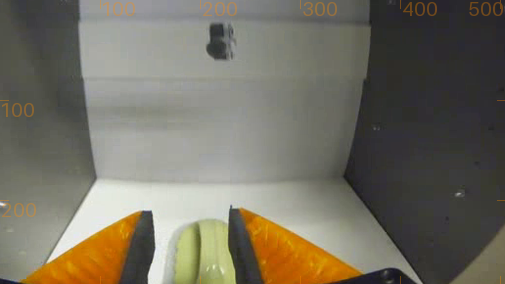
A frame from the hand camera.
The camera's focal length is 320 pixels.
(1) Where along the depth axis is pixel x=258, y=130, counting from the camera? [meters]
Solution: Roughly 0.396 m
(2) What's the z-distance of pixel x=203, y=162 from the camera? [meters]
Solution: Roughly 0.407 m
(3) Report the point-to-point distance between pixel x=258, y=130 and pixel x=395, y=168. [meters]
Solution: Roughly 0.175 m
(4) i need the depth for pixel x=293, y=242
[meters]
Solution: Roughly 0.123 m
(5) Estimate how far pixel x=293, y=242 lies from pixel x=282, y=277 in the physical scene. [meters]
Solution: Roughly 0.025 m
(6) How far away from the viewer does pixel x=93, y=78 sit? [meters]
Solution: Roughly 0.331 m
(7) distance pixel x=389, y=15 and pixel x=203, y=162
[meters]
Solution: Roughly 0.302 m
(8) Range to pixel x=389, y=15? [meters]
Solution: Roughly 0.314 m
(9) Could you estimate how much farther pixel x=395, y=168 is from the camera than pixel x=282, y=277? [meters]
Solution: Roughly 0.236 m
